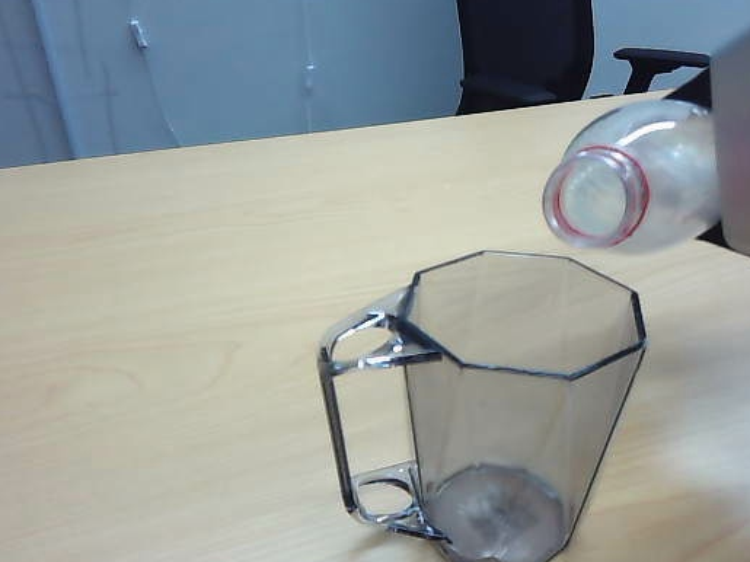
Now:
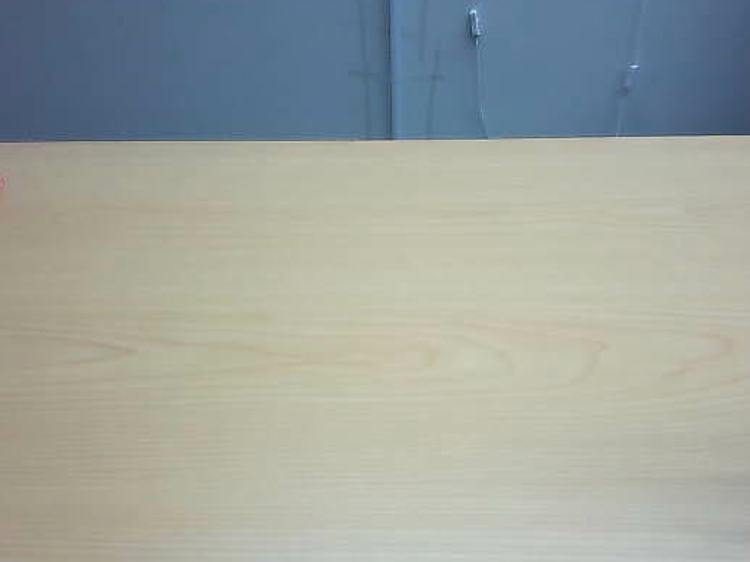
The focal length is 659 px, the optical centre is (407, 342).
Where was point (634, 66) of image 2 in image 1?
[310, 66]
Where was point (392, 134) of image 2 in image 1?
[73, 155]
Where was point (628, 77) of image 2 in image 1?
[307, 78]
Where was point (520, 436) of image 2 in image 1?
[146, 454]
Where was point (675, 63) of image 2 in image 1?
[347, 61]
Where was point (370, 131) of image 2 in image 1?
[47, 154]
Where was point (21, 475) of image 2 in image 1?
out of view
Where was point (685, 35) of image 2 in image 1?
[350, 35]
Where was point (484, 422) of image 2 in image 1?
[108, 451]
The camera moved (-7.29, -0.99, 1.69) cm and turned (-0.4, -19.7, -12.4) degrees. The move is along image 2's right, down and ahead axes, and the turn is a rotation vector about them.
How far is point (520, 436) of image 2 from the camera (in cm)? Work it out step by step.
Same point in image 1: (146, 454)
Lens distortion: small
Corrected for the turn = (146, 454) rotated by (0.4, 19.7, 12.4) degrees = (368, 410)
Parallax in x = 368 - 520 = -152 px
Pixels from centre = 368 - 407 = -39 px
Depth = (focal length × move right - pixels from centre × move ahead) / parallax = (659 × (-7.29) - (-39) × 1.69) / (-152) = (-4804.11 - (-65.91)) / (-152) = -4738.2 / (-152) = 31.2 cm
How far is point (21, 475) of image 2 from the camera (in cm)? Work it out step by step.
Same point in image 1: out of view, so can't triangulate
Depth ≈ 30.2 cm
